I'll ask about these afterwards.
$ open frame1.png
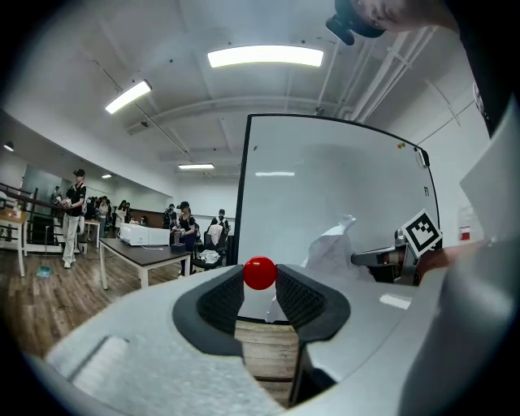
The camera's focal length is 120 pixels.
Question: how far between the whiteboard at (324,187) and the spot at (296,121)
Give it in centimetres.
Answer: 34.4 centimeters

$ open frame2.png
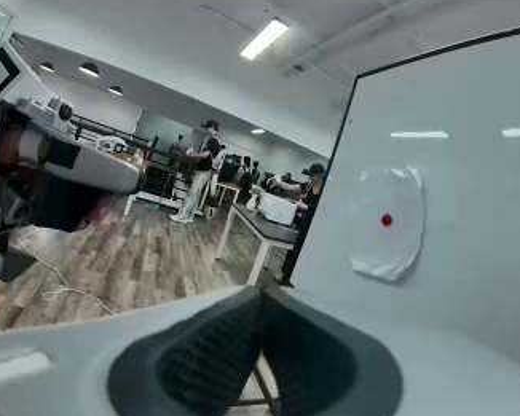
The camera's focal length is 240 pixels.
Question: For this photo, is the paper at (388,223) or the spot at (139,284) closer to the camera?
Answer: the paper at (388,223)

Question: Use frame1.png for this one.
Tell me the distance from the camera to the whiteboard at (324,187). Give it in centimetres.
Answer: 43.0 centimeters

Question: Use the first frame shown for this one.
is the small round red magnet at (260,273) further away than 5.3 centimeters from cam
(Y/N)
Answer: Y

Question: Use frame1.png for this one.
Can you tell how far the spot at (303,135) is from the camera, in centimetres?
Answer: 48.1 centimeters

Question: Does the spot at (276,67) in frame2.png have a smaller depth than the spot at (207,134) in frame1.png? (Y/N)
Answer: N

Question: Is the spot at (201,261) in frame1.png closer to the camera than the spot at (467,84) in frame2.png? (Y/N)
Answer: N

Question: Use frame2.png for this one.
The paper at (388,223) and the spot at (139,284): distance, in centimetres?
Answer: 203.2 centimeters

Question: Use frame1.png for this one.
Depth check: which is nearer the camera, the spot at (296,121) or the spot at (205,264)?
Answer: the spot at (296,121)

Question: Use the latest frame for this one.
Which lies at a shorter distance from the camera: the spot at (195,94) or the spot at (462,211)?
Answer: the spot at (462,211)

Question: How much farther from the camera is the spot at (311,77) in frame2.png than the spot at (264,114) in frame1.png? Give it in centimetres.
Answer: 380.5 centimeters

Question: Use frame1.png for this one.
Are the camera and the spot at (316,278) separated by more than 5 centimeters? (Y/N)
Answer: Y

